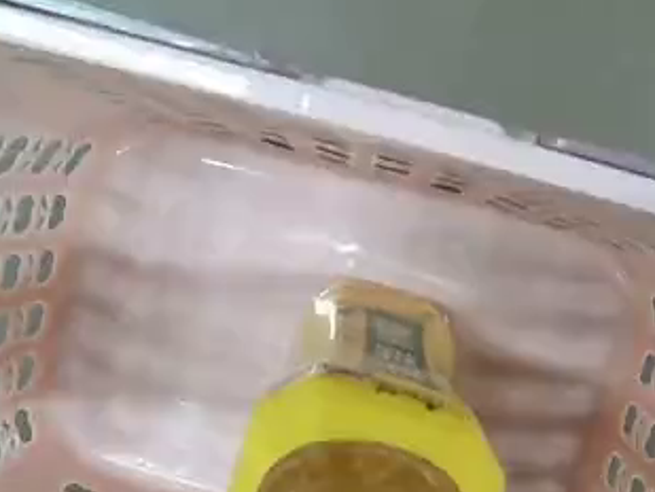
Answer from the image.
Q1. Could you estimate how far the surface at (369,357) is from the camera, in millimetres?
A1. That's 222 millimetres.

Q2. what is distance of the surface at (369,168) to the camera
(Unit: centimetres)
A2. Its depth is about 32.9 centimetres.

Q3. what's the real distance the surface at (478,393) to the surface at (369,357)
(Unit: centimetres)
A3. About 13.8 centimetres.

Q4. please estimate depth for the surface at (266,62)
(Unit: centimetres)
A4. Estimated at 18.1 centimetres.

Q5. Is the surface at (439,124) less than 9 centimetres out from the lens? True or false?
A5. false

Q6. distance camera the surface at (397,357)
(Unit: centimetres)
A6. The depth is 23.0 centimetres.

